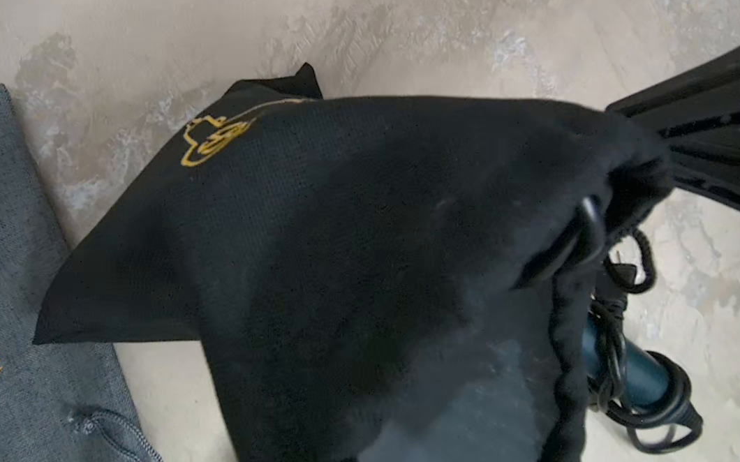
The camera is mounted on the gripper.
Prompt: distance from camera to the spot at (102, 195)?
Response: 263 mm

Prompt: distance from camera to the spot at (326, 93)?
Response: 295 mm

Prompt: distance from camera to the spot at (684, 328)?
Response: 348 mm

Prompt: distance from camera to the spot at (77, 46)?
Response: 261 mm

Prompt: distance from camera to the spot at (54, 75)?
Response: 258 mm

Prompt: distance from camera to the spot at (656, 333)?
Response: 344 mm

